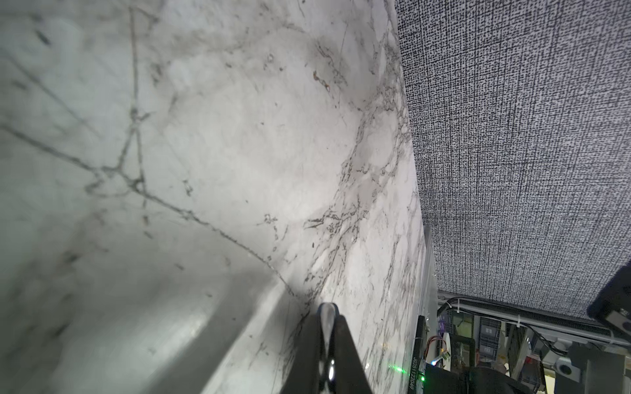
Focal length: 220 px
**Question:** Is point column 260, row 52 nearer the camera than point column 392, row 224 is? (Y/N)
**Answer:** Y

**Question:** Say the depth of point column 126, row 307. I need it in mm. Use a full sentence.
**Answer:** The camera's distance to point column 126, row 307 comes out to 61 mm.

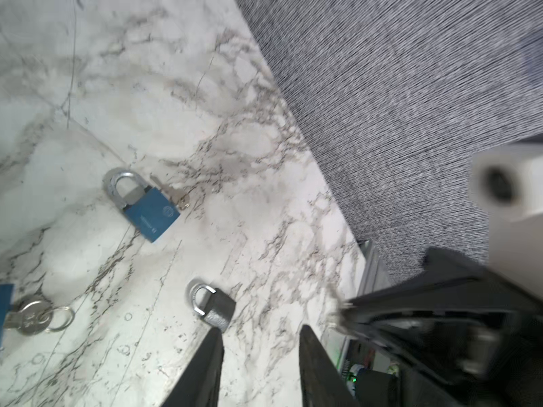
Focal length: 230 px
**Question:** Is point column 456, row 356 nearer the camera than point column 245, row 220 is? (Y/N)
**Answer:** Y

**Question:** Say the depth of point column 244, row 314. I need it in mm. Use a full sentence.
**Answer:** The camera's distance to point column 244, row 314 comes out to 258 mm.

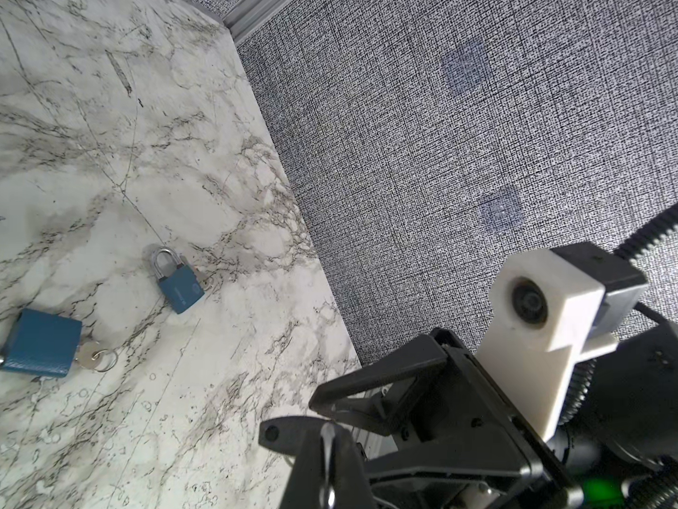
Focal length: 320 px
**Question:** Is point column 146, row 140 nearer the camera than point column 50, row 286 is? (Y/N)
**Answer:** N

**Question:** Say the depth of point column 656, row 232. I need it in mm. Use a full sentence.
**Answer:** The camera's distance to point column 656, row 232 comes out to 145 mm.

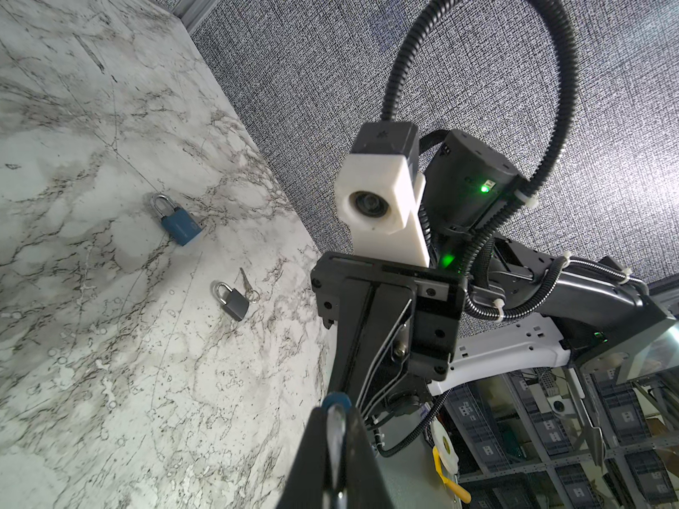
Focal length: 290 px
**Question:** Is point column 182, row 196 nearer the camera than point column 187, row 18 is? (Y/N)
**Answer:** Y

**Question:** Say the depth of point column 251, row 492. I need it in mm. Use a full sentence.
**Answer:** The camera's distance to point column 251, row 492 comes out to 279 mm.

